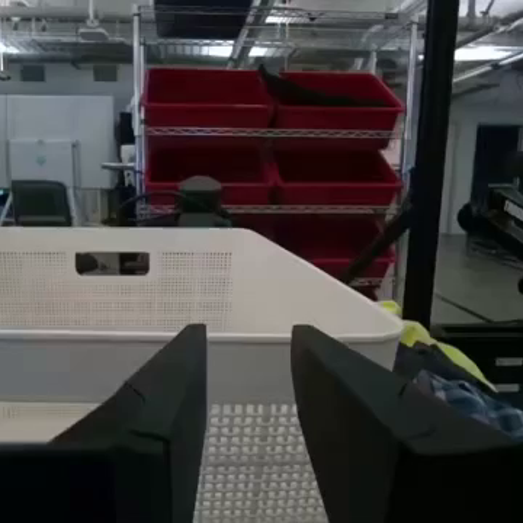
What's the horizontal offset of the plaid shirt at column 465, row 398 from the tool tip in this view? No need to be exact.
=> 158 millimeters right.
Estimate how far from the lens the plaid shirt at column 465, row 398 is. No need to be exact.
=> ~312 millimeters.
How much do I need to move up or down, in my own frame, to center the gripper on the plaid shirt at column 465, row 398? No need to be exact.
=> 134 millimeters down.
